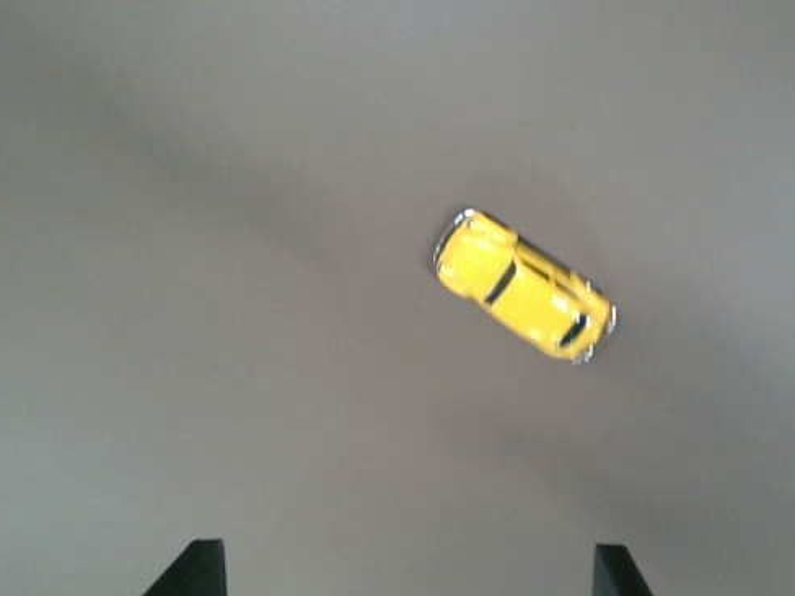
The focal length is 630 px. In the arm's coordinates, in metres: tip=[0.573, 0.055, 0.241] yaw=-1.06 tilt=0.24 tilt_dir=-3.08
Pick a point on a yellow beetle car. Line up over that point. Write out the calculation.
Yellow beetle car: at (483, 261)
Going straight down, the gripper lands at: (475, 300)
Error right in the image: about 0.006 m
Error up in the image: about 0.031 m
Image right, in the arm's axes = (cos(yaw), sin(yaw)) = (cos(-1.06), sin(-1.06)) = (0.489, -0.872)
Image up, in the arm's axes = (-sin(yaw), cos(yaw)) = (0.872, 0.489)
Move = error right * image right + error up * image up = 0.006 * (0.489, -0.872) + 0.031 * (0.872, 0.489) = (0.030, 0.010) m
Goal = tip + move = (0.573, 0.055) + (0.030, 0.010) = (0.603, 0.065) m
Distance to move = sqrt(0.030^2 + 0.010^2) = 0.032 m
Lined up already (within 0.02 m)? 0.032 >= 0.02, so no
